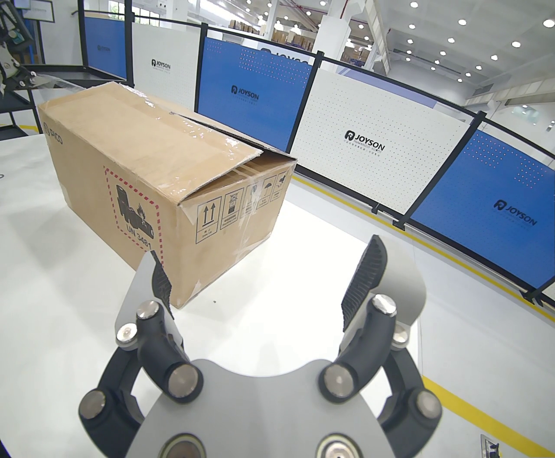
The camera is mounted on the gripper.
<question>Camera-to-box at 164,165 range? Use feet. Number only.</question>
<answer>0.7</answer>
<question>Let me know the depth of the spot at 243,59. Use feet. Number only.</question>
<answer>7.4</answer>
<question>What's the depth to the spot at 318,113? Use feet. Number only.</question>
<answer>7.2</answer>
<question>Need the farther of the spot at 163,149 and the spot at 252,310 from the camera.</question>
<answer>spot at 252,310</answer>
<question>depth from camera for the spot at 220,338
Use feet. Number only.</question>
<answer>0.9</answer>
